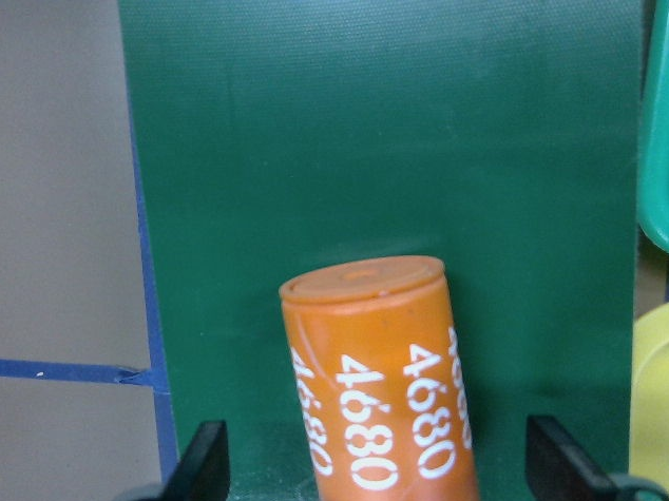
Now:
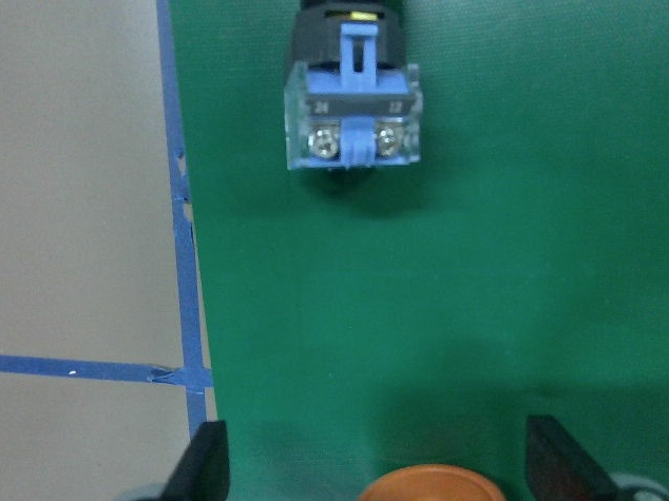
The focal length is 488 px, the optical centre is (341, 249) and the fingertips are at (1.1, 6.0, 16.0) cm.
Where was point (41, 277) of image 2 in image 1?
[7, 279]
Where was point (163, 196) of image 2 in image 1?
[127, 198]
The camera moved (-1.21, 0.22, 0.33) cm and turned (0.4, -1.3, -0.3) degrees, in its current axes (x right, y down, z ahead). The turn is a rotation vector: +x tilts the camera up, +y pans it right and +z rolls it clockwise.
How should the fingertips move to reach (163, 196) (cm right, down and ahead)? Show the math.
Same point in image 1: (127, 198)
Lens distortion: small
With the camera's turn undone = (127, 198) rotated by (-0.4, 1.3, 0.3) degrees = (140, 201)
Parallax in x = 140 − 163 = -23 px
Pixels from centre = 140 − 341 = -201 px
Depth = (focal length × move right − pixels from centre × move ahead) / parallax = (488 × (-1.21) − (-201) × 0.33) / (-23) = (-590.48 − (-66.33)) / (-23) = -524.15 / (-23) = 22.8 cm
Right of the camera = (x − centre x) × depth / focal length = (163 − 341) × 22.8 / 488 = -8.3 cm
Down from the camera = (y − centre y) × depth / focal length = (196 − 249) × 22.8 / 488 = -2.5 cm
From the fingertips = (right, down, depth) − fingertips = (-8.3, -2.5, 22.8) − (1.1, 6.0, 16.0) = (-9.4, -8.5, 6.8) cm
Would the fingertips close on that exact spot? no
